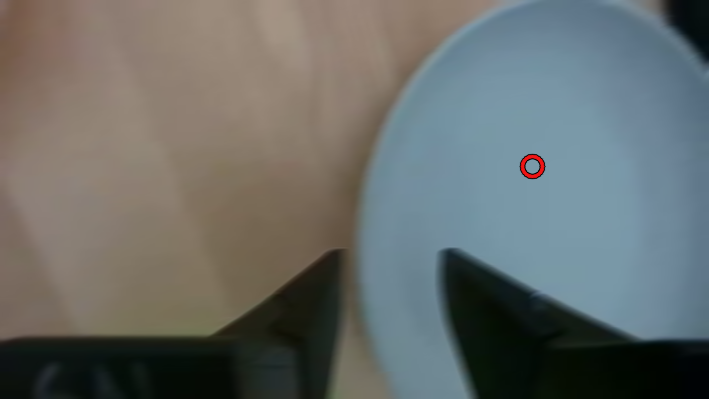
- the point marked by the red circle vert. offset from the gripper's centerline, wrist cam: 0.7 in up
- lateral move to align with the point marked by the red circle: 2.4 in right
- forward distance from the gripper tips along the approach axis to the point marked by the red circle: 1.7 in
